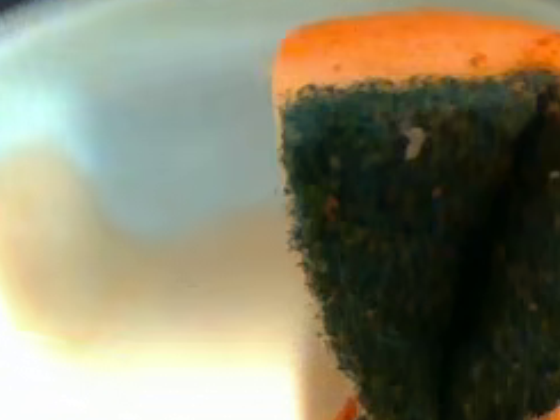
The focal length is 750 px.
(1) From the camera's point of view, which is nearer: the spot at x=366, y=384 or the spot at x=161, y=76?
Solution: the spot at x=366, y=384
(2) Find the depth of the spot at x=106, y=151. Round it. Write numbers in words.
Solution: twelve centimetres
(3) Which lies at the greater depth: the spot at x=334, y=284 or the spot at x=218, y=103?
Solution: the spot at x=218, y=103
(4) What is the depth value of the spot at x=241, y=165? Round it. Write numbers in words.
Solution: twelve centimetres
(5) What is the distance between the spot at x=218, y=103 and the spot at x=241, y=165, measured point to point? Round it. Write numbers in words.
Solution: one centimetre
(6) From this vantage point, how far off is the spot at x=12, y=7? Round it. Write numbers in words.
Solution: twelve centimetres
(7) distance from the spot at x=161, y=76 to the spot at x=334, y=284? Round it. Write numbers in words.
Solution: six centimetres
